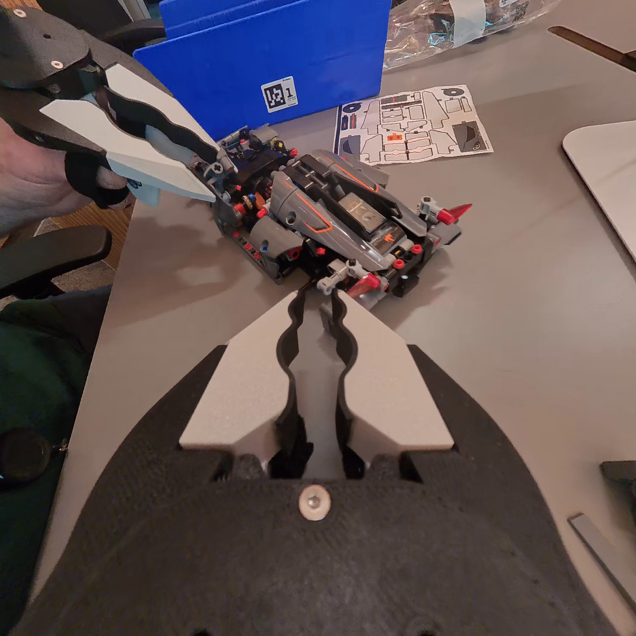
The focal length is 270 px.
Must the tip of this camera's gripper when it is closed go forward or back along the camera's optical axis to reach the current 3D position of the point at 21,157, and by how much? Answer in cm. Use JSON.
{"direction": "forward", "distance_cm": 4.0}

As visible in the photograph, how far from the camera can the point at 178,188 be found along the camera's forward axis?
0.609 ft

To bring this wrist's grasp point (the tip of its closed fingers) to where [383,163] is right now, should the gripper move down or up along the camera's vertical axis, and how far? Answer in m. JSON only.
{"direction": "up", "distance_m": 0.149}

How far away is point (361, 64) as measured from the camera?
32.4cm

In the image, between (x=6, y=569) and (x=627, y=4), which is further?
(x=627, y=4)

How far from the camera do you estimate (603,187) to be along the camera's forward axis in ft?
0.707

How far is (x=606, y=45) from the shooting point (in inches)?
12.79

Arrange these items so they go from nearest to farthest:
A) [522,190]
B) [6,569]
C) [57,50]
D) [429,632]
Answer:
[429,632] → [6,569] → [57,50] → [522,190]

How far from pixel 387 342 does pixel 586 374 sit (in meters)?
0.147

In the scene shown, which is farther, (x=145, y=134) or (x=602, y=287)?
(x=145, y=134)

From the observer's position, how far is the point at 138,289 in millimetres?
252

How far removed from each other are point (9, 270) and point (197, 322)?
0.402 m

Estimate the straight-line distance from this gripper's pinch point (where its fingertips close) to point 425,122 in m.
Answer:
0.292

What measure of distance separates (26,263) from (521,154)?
0.649 m

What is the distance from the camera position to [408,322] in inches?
7.51

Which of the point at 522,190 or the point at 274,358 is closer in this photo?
the point at 274,358

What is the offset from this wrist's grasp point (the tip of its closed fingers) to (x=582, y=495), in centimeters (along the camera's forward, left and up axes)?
(-2.2, -12.9, -10.1)

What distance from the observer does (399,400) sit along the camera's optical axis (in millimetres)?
74

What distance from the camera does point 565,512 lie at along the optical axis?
5.05 inches

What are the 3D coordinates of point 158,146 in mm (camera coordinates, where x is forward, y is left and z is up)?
(214, 128, 138)

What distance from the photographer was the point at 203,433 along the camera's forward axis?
2.57 inches

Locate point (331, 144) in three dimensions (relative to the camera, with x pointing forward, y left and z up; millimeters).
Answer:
(319, -16, 207)

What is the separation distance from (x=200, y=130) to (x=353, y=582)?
25.2cm

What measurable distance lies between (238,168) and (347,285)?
131 millimetres

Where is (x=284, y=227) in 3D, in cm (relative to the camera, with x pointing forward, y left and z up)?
(18.8, 2.4, 6.3)

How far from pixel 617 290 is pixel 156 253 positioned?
1.244 feet

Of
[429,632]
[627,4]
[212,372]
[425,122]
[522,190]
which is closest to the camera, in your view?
[429,632]
